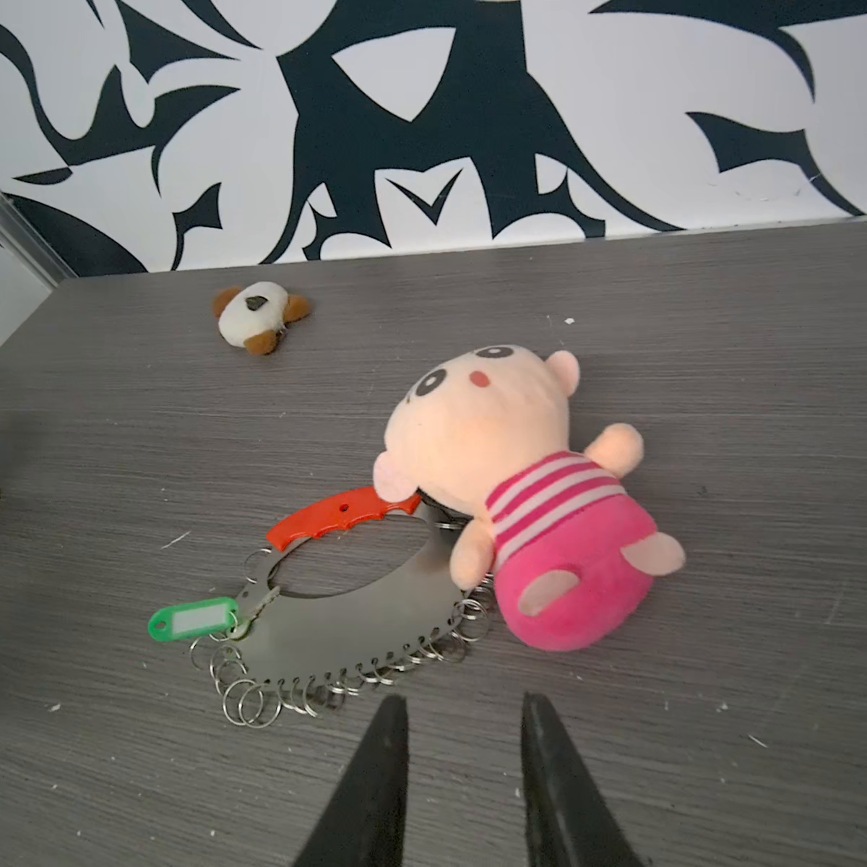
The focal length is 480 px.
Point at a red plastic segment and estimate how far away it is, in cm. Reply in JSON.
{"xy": [355, 507], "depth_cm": 35.4}
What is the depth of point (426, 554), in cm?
32.3
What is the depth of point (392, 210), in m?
0.545
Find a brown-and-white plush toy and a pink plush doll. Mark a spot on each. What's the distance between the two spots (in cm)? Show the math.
Brown-and-white plush toy: pixel (253, 311), depth ≈ 47.6 cm
Pink plush doll: pixel (566, 540), depth ≈ 23.5 cm
Gap across the image ≈ 30.5 cm
Depth gap = 47.6 − 23.5 = 24.1 cm
Distance = √(gap across the image² + depth gap²) = √(30.5² + 24.1²) = 38.9 cm
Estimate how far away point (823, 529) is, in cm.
27.7
